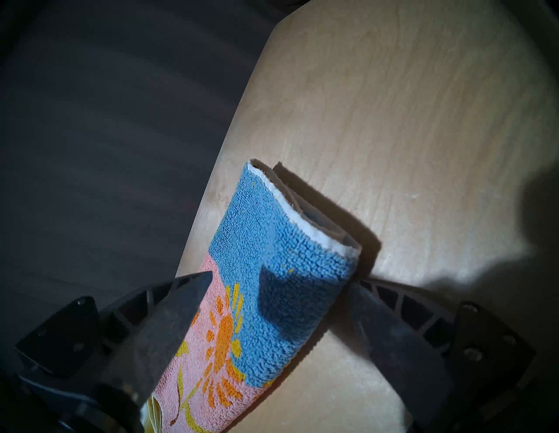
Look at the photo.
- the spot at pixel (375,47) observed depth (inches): 5.5
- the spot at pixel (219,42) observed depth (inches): 28.0
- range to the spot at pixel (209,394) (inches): 5.7
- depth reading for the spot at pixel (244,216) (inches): 7.2
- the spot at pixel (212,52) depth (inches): 28.3
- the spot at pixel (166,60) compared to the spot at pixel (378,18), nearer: spot at pixel (378,18)
